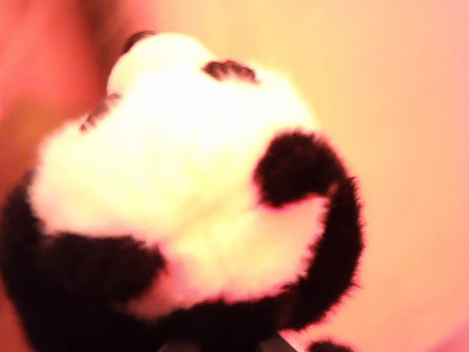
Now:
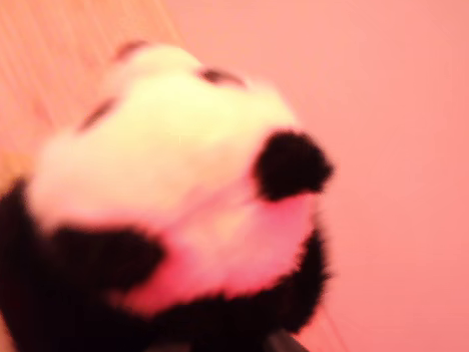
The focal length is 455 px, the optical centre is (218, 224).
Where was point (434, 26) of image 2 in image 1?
out of view
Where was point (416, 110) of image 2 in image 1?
out of view
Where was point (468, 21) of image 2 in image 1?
out of view
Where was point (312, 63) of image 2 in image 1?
out of view
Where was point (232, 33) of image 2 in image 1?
out of view
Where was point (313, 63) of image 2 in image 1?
out of view
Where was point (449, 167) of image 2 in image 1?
out of view
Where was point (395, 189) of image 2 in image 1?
out of view
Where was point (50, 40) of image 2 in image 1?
out of view
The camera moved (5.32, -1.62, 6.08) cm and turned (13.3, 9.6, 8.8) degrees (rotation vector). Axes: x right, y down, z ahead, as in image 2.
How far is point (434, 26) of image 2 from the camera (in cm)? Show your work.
In image 1: out of view, so can't triangulate
Estimated depth ≈ 40.5 cm
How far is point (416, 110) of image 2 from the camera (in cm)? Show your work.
In image 1: out of view, so can't triangulate
Estimated depth ≈ 42.8 cm
